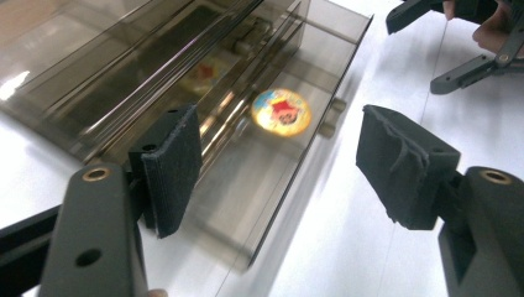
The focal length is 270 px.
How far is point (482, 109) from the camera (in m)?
0.275
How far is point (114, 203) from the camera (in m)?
0.064
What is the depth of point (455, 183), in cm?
7.8
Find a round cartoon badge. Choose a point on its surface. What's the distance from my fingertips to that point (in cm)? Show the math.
Where the fingertips would meet: at (273, 137), depth ≈ 10.8 cm
Round cartoon badge: at (281, 111), depth ≈ 19.6 cm
Ahead = object depth − fingertip depth = 19.6 − 10.8 = 8.8 cm
Right of the fingertips ≈ 0.9 cm
Down from the fingertips ≈ -2.2 cm
Distance = √(ahead² + right² + down²) = √(8.8² + 0.9² + (-2.2)²) = 9.1 cm
